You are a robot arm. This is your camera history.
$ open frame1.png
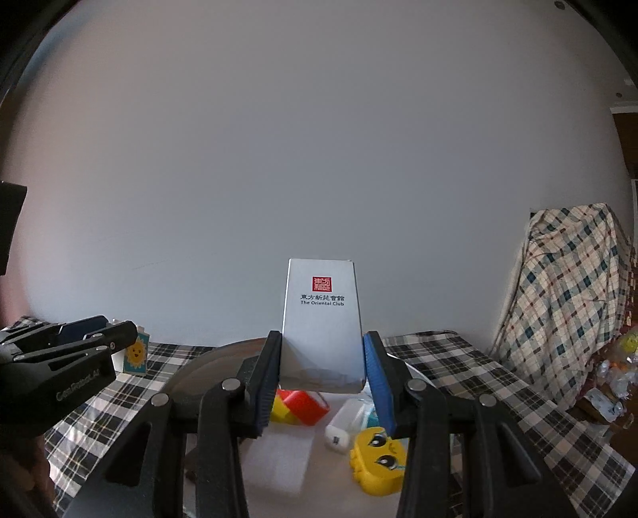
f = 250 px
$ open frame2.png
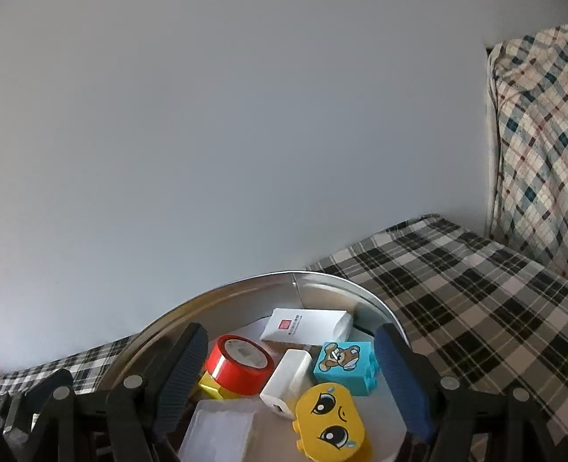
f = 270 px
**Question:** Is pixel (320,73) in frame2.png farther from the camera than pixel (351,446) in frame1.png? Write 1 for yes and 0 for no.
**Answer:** 1

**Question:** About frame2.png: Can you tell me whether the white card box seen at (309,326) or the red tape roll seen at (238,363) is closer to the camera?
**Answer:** red tape roll

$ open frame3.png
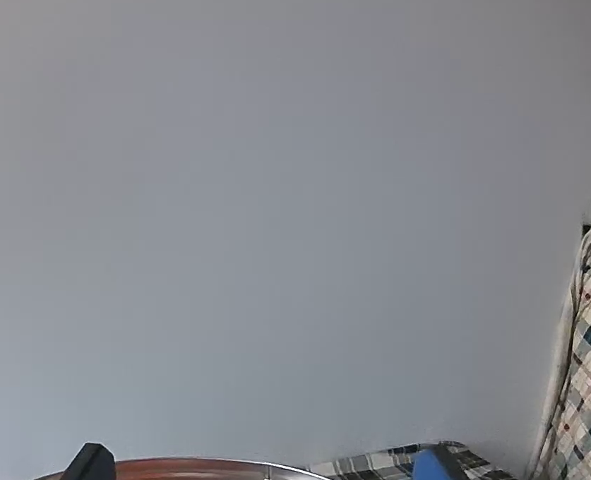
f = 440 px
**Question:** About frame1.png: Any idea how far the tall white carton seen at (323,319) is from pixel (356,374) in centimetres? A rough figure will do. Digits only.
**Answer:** 3

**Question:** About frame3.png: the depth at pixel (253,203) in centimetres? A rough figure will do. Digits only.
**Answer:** 43

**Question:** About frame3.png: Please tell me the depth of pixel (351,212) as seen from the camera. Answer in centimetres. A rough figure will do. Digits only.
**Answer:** 46

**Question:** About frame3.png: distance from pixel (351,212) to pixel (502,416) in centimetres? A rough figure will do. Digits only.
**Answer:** 34

